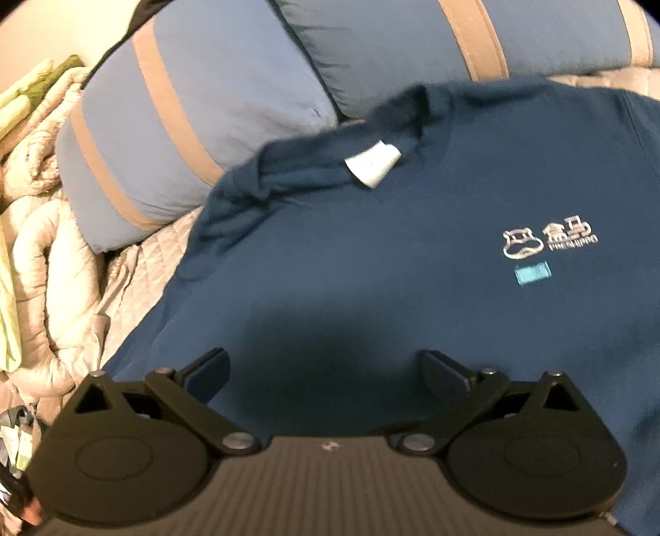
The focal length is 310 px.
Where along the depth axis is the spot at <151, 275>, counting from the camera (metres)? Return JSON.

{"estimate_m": 0.462}

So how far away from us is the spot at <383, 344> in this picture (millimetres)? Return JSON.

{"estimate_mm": 177}

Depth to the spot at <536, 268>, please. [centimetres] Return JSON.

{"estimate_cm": 15.3}

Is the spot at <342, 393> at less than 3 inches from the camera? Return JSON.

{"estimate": false}

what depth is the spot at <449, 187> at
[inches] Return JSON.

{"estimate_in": 8.4}

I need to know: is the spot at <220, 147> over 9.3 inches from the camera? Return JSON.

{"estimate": true}

